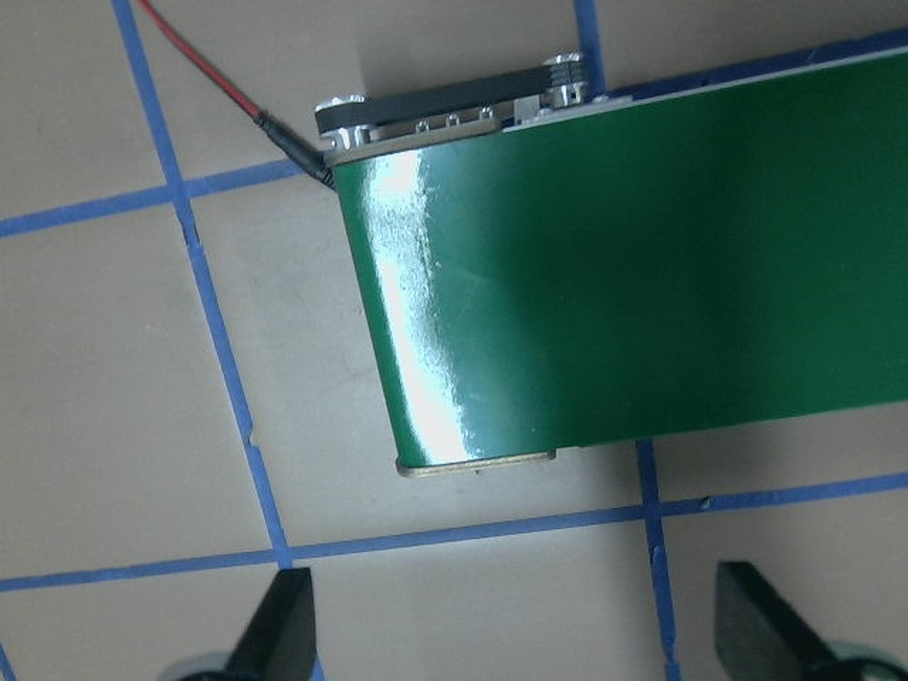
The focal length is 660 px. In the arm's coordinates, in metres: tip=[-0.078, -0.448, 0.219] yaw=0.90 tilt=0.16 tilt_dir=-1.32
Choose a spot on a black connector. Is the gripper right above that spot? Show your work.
Black connector: at (309, 159)
Going straight down, the gripper lands at: (518, 383)
Offset right in the image ≈ -0.114 m
Offset up in the image ≈ 0.108 m
Image right, in the arm's axes = (cos(yaw), sin(yaw)) = (cos(0.90), sin(0.90)) = (0.622, 0.783)
Image up, in the arm's axes = (-sin(yaw), cos(yaw)) = (-0.783, 0.622)
Move = offset right × image right + offset up × image up = -0.114 × (0.622, 0.783) + 0.108 × (-0.783, 0.622) = (-0.155, -0.022) m
New position = tip + move = (-0.078, -0.448) + (-0.155, -0.022) = (-0.233, -0.470) m
Distance to move = √((-0.155)² + (-0.022)²) = 0.157 m
Lined up (within 0.02 m)? 0.157 ≥ 0.02, so no
